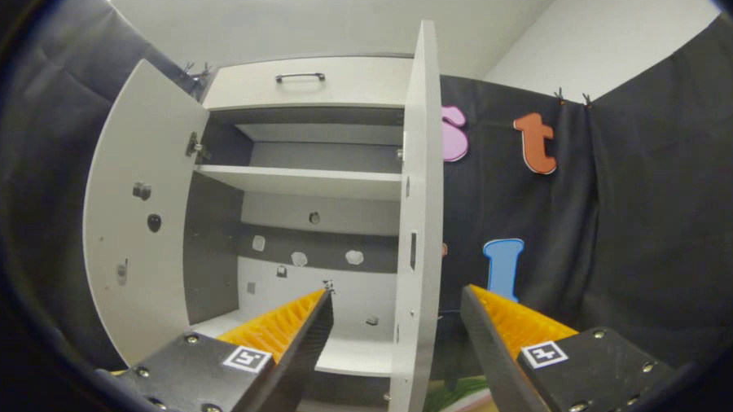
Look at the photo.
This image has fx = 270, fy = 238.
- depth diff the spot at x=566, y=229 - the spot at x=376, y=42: -89.9cm
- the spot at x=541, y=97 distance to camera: 81.1cm
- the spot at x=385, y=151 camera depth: 73.6cm
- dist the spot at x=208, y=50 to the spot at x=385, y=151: 212.0cm
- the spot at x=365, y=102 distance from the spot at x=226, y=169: 33.1cm
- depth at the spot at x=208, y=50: 157.7cm
